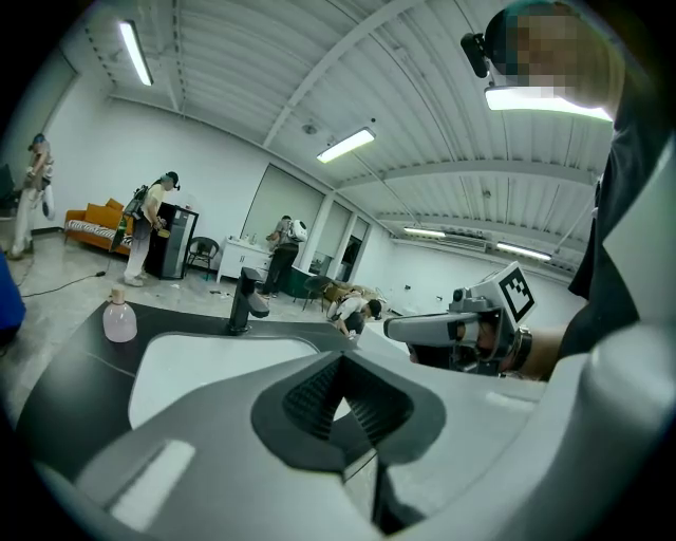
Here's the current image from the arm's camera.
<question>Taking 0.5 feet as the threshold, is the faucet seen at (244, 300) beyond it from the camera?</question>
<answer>yes</answer>
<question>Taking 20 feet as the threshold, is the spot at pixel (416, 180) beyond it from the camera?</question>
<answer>no</answer>
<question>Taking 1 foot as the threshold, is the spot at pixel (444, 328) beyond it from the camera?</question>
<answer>no</answer>
